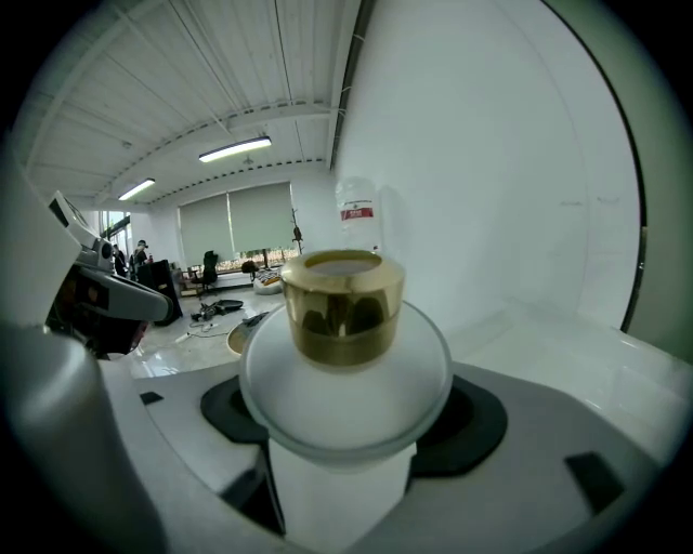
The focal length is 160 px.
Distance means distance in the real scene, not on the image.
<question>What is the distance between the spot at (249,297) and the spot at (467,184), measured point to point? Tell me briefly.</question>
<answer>Close to 3.70 meters.</answer>
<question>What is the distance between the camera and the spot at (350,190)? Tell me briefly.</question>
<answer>It's 0.93 meters away.</answer>
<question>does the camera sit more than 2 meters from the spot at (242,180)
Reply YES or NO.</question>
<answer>YES</answer>
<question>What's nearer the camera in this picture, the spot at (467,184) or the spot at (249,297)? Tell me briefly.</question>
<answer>Going with the spot at (467,184).</answer>
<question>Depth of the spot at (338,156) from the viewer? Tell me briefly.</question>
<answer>Depth: 2.64 meters.</answer>
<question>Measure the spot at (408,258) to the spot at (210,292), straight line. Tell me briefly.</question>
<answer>The distance is about 4.89 meters.</answer>
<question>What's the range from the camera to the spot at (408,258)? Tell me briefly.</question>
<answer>It's 0.77 meters away.</answer>
